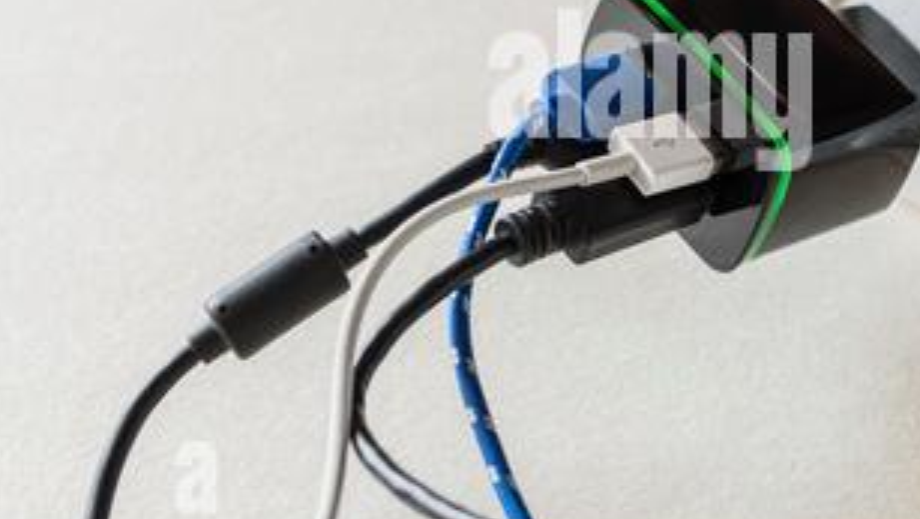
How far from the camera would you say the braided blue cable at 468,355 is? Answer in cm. Roughly 49.4 centimeters.
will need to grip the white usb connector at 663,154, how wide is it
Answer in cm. Close to 1.5 centimeters.
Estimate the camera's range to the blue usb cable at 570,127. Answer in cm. Roughly 51.5 centimeters.
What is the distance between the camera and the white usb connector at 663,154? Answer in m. Around 0.502 meters.
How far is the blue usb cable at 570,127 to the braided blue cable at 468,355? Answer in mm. roughly 49 millimeters
